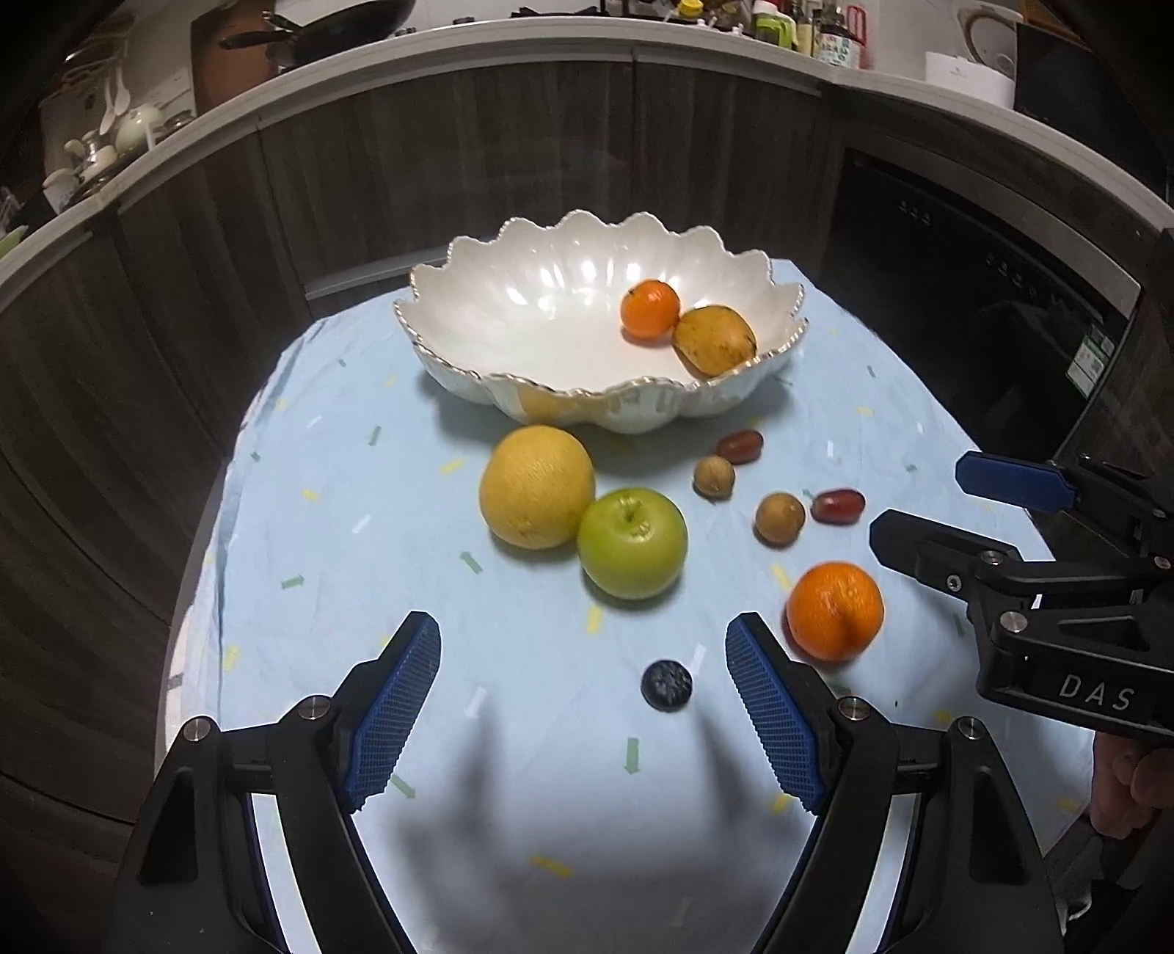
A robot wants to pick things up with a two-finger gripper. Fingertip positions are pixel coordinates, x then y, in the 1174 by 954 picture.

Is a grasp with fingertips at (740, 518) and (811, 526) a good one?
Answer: Yes

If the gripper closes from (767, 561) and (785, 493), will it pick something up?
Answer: Yes

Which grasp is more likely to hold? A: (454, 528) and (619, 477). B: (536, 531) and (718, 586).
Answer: A

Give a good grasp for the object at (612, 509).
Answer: [[505, 572], [605, 460]]

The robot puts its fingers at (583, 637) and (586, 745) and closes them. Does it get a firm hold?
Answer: No

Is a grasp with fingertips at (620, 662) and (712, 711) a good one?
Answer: Yes

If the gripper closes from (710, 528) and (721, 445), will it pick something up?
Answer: No

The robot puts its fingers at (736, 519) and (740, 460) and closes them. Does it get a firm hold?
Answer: No

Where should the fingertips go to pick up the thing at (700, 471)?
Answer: [[673, 472], [753, 490]]

